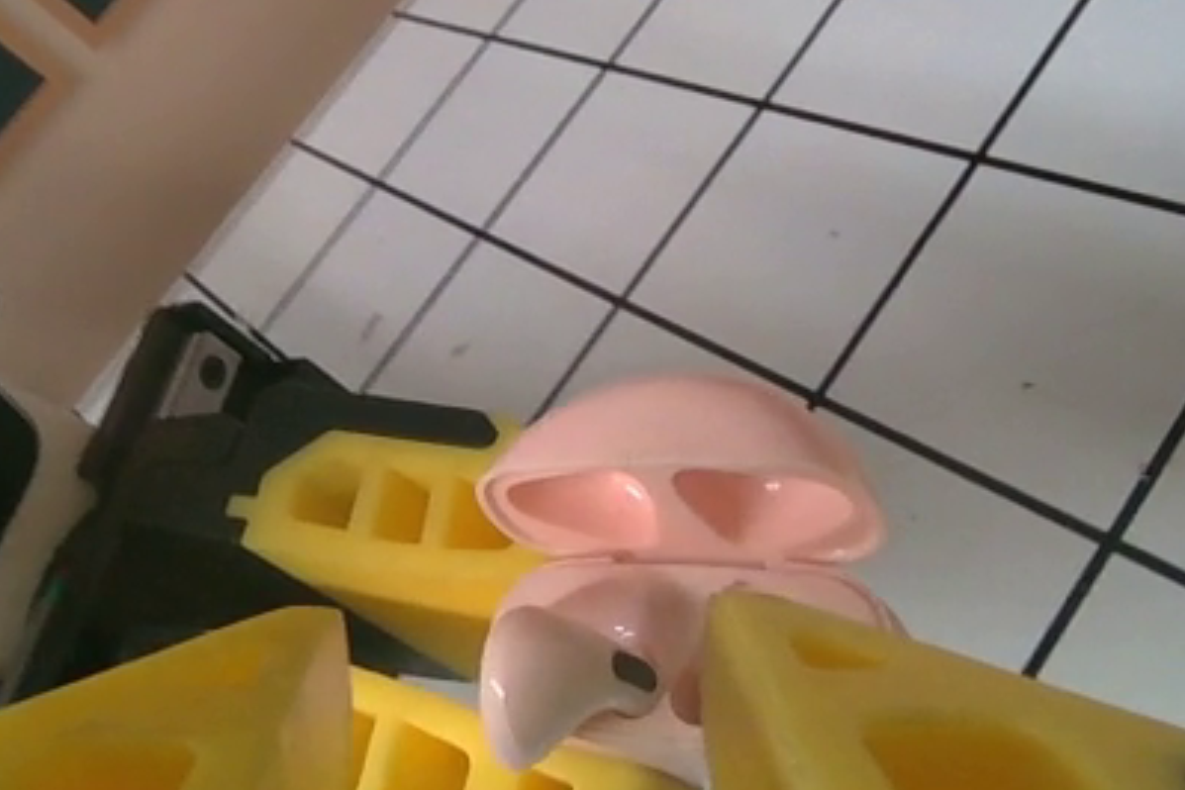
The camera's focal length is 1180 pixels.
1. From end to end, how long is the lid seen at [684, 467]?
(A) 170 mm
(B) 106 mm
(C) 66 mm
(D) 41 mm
(D) 41 mm
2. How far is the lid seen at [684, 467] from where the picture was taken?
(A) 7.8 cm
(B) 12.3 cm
(B) 12.3 cm
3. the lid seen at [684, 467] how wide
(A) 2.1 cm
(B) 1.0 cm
(A) 2.1 cm
